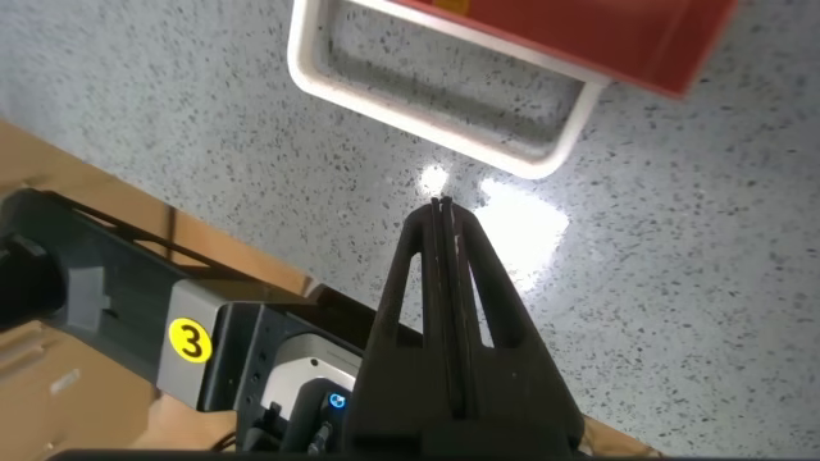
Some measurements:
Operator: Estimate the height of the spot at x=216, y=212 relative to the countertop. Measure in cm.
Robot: 0.0 centimetres
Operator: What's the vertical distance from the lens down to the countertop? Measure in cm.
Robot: 23.7 centimetres
